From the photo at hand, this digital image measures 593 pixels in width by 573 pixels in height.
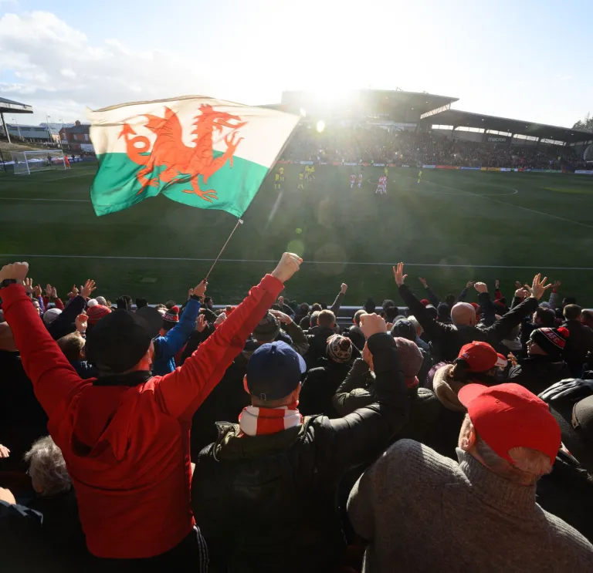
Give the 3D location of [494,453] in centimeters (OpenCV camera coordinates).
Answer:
(73, 62, 143)

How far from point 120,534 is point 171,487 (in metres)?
0.28

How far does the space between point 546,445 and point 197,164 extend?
418 centimetres

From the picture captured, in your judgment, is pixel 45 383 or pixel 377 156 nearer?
pixel 45 383

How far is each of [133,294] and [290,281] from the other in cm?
473

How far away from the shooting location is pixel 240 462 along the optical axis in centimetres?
171

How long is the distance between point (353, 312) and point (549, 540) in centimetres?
807

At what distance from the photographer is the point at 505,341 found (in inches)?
222

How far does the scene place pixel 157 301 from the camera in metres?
10.9

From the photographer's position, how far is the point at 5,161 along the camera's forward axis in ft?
147

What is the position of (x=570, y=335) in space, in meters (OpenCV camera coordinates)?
(3.26, 0.59, 4.61)

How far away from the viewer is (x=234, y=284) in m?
12.1

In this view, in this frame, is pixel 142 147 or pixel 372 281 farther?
pixel 372 281

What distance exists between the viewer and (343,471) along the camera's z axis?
1.82 meters

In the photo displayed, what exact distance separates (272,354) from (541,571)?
1306 millimetres

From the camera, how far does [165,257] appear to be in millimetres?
14406

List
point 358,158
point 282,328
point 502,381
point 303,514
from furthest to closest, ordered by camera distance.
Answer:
1. point 358,158
2. point 282,328
3. point 502,381
4. point 303,514

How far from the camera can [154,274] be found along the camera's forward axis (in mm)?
12742

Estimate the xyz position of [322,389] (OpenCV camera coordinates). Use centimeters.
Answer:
(21, 85, 321)

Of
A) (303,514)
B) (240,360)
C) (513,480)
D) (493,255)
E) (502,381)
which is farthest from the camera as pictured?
(493,255)

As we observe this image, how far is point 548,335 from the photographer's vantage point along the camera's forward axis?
3.83 meters

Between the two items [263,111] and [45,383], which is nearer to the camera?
[45,383]

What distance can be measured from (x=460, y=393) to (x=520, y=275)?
1363 centimetres
